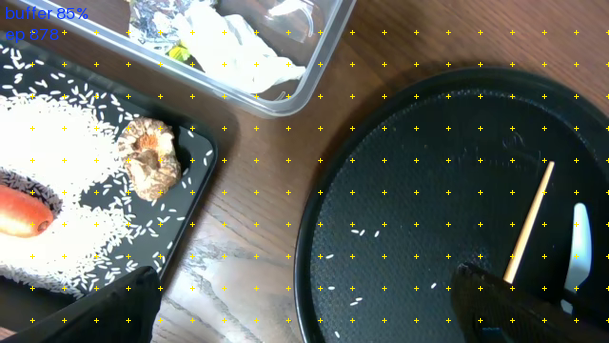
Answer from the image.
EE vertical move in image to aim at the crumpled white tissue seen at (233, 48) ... up
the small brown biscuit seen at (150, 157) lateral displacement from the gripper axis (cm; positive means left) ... +12
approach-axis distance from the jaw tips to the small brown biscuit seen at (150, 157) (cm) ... 15
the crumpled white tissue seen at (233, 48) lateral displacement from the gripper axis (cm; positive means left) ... +6
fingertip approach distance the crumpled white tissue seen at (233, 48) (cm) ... 19
